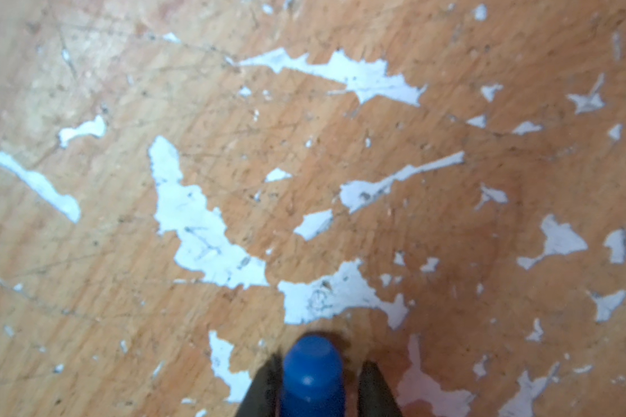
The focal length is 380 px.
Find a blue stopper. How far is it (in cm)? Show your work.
Position in the image: (313, 390)
Endpoints: (280, 397), (344, 397)
Apparent span = 344 - 280 = 64 px
Real span ≈ 1.5 cm
Depth = focal length × real span / apparent span = 380 × 1.5 / 64 = 8.9 cm
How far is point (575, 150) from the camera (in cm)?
8.6
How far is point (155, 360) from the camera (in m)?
0.09
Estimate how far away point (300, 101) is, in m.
0.08
